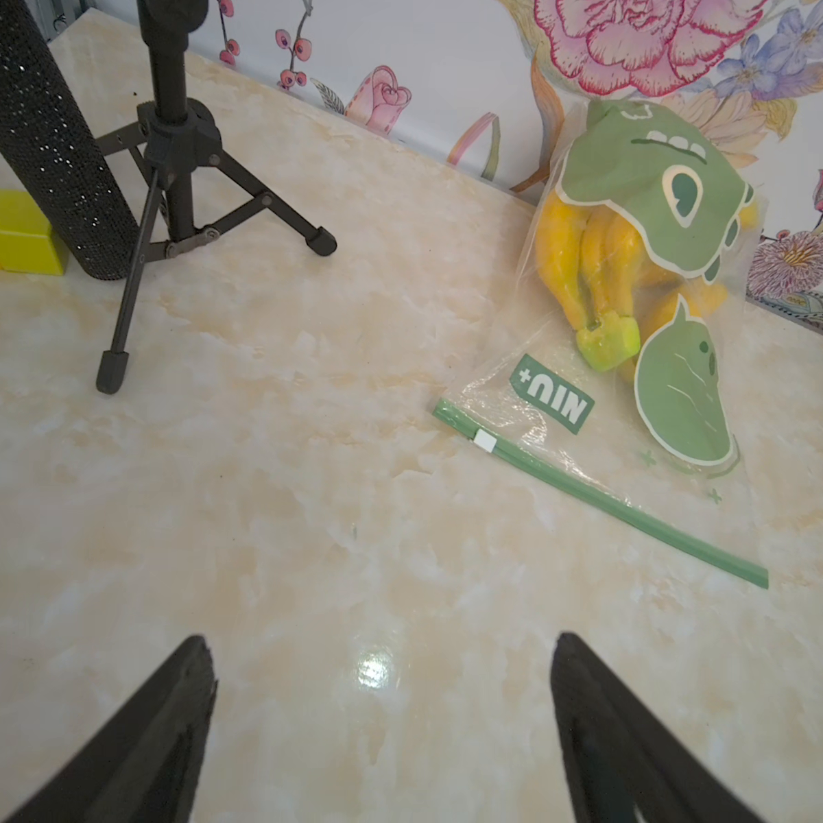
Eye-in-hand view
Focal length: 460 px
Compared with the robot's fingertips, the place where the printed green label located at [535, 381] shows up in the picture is higher.
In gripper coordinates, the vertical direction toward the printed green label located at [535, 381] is down.
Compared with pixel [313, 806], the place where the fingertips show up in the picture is higher.
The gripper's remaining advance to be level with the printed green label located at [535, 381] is 212 millimetres.
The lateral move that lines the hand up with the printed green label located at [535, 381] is 99 millimetres right.
